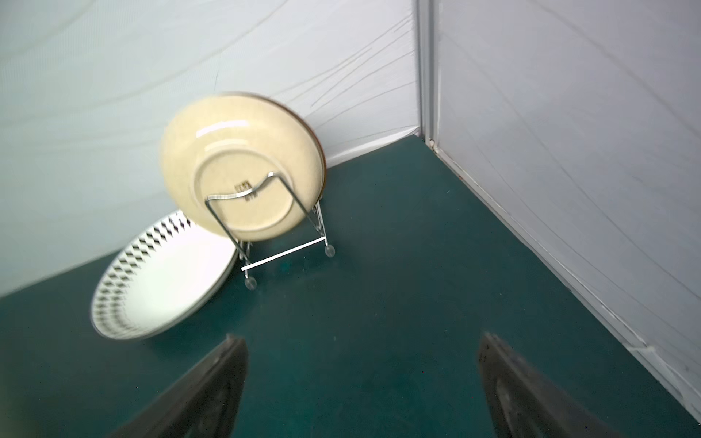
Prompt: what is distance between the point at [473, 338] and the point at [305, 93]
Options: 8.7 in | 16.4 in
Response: 16.4 in

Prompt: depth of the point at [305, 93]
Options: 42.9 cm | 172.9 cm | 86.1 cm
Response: 42.9 cm

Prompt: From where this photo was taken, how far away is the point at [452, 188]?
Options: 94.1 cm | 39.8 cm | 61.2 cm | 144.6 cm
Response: 39.8 cm

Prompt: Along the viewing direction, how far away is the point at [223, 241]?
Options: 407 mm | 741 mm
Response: 407 mm

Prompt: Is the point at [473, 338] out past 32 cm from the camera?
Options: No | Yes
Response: No

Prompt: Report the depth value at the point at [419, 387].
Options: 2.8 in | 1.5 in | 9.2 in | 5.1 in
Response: 9.2 in

